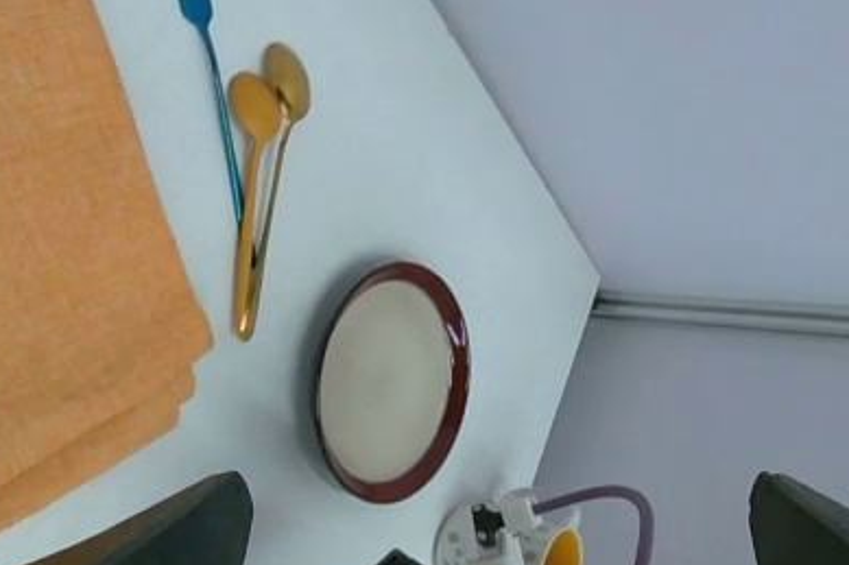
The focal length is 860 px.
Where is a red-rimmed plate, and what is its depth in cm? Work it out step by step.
Position in the image: (396, 358)
Opposite edges: (367, 500), (419, 264)
Span in pixels = √((419 − 367)² + (500 − 264)²) = 242 px
Real span ≈ 20.1 cm
Depth = focal length × real span ÷ span in pixels = 860 × 20.1 ÷ 242 = 71.4 cm
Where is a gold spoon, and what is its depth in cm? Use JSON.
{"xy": [254, 105], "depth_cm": 56.8}
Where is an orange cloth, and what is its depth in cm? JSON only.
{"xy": [7, 326], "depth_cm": 45.0}
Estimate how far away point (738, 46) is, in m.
0.656
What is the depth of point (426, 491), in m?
0.794
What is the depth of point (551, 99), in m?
0.794
